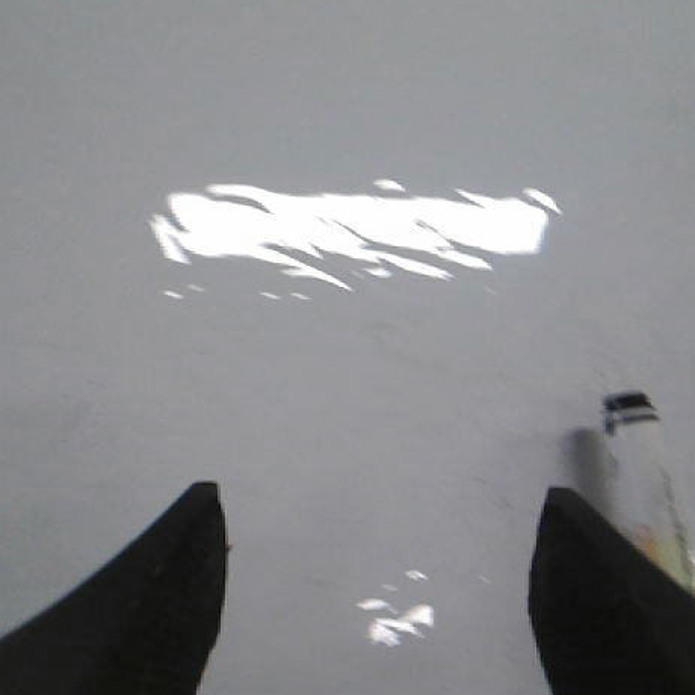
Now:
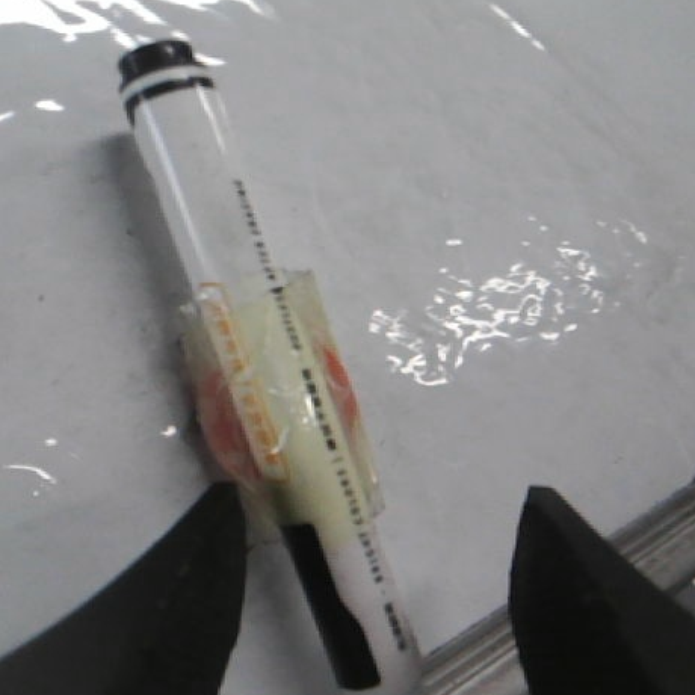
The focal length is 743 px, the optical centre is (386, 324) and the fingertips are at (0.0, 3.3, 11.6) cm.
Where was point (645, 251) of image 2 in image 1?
out of view
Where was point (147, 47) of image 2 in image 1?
[628, 397]
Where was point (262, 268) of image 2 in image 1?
[672, 521]
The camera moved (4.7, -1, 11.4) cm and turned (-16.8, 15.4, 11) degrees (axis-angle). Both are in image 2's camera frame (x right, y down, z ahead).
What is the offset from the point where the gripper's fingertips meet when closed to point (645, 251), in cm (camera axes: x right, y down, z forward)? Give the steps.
Match in image 1: out of view, so can't triangulate
Depth by eye ~ 21.3 cm
Right of the camera = (x - centre x) * depth / focal length = (645 - 386) * 21.3 / 743 = 7.4 cm
Down from the camera = (y - centre y) * depth / focal length = (251 - 324) * 21.3 / 743 = -2.1 cm
From the fingertips = (right, down, depth) - fingertips = (7.4, -2.1, 21.3) - (0.0, 3.3, 11.6) = (7.4, -5.4, 9.7) cm
If I closed now, would that point be between the fingertips? no
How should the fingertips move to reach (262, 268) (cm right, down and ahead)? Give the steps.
Match in image 1: (672, 521)
Lens distortion: small
With the camera's turn undone = (672, 521) rotated by (16.8, -15.4, -11) degrees = (464, 259)
Shift in x = 464 - 262 = 202 px
Pixels from centre = 464 - 386 = 78 px
Depth = (focal length * move right - pixels from centre * move ahead) / shift = (743 * 4.7 - 78 * 11.4) / 202 = (3492.1 - 889.2) / 202 = 2602.9 / 202 = 12.9 cm
Right of the camera = (x - centre x) * depth / focal length = (262 - 386) * 12.9 / 743 = -2.2 cm
Down from the camera = (y - centre y) * depth / focal length = (268 - 324) * 12.9 / 743 = -1.0 cm
From the fingertips = (right, down, depth) - fingertips = (-2.2, -1.0, 12.9) - (0.0, 3.3, 11.6) = (-2.2, -4.3, 1.3) cm
If I closed now, would that point be between the fingertips? no
